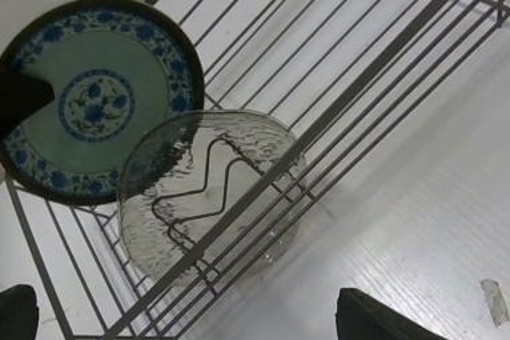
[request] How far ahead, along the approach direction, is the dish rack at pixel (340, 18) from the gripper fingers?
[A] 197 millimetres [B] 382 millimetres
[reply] [B]
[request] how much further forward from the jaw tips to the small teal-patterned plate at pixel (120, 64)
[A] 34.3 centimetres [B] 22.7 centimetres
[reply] [B]
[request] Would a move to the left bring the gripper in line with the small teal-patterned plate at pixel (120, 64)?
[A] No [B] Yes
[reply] [B]
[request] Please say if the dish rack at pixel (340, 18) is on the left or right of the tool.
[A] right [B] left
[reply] [A]
